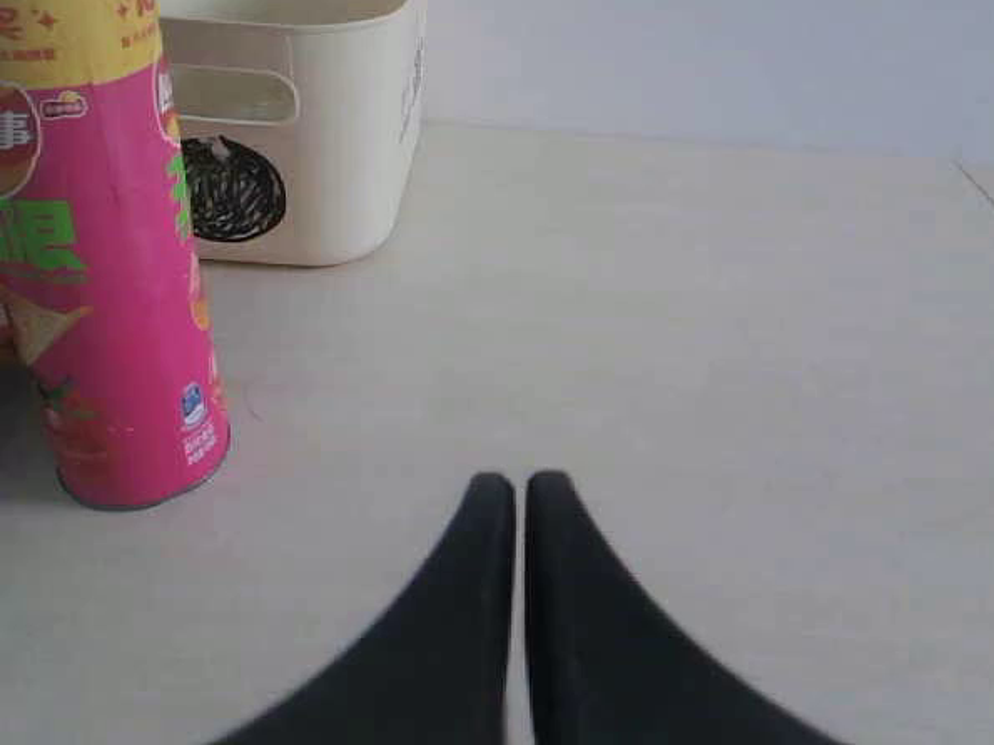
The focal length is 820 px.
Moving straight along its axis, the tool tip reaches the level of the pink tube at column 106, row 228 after 0.151 meters.
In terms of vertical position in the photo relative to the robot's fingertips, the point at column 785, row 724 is further down.
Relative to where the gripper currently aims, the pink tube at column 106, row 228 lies 0.130 meters left and 0.006 meters up.
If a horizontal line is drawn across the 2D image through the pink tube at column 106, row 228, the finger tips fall below it.
